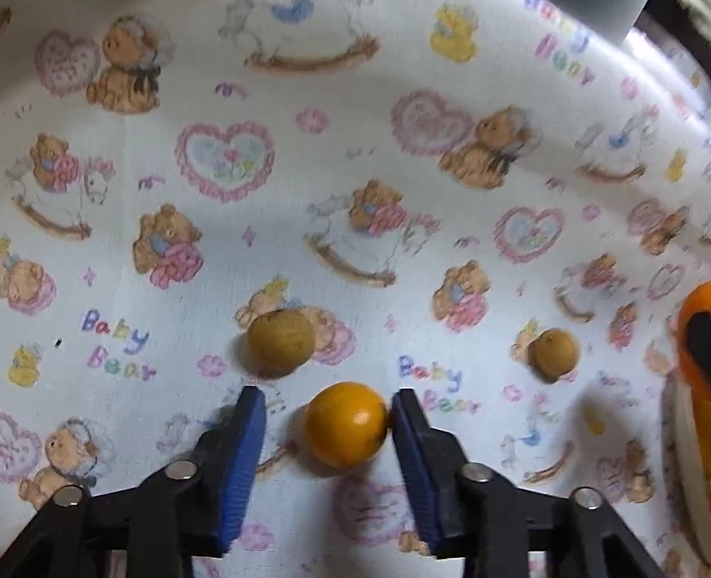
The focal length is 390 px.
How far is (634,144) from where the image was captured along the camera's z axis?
12.7 cm

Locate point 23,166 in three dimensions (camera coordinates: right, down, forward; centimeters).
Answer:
(-13.1, -5.1, 10.7)

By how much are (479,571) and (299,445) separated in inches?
3.42

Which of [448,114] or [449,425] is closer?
[448,114]

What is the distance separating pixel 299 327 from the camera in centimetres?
13.4

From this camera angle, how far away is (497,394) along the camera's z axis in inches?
6.53

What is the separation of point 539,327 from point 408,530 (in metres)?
0.128

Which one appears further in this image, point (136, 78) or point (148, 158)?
point (148, 158)

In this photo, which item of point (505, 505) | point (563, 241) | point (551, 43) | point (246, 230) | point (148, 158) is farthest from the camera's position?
point (563, 241)

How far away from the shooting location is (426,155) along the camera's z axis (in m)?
0.134

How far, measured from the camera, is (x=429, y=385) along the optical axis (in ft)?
0.522

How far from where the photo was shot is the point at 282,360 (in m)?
0.132

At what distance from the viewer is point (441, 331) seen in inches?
6.94

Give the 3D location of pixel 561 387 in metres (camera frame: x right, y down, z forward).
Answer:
(0.109, 0.051, 0.180)

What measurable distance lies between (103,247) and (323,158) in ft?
0.321

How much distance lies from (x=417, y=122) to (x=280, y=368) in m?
0.099

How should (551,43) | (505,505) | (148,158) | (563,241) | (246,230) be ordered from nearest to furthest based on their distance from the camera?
(505,505) → (551,43) → (148,158) → (246,230) → (563,241)

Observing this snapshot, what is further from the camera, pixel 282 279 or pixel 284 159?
pixel 282 279

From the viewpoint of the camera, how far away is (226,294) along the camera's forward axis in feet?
0.498

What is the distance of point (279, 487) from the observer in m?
0.115

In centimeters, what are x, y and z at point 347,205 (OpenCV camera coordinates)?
(-0.3, -3.3, 14.9)

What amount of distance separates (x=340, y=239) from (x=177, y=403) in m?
0.090
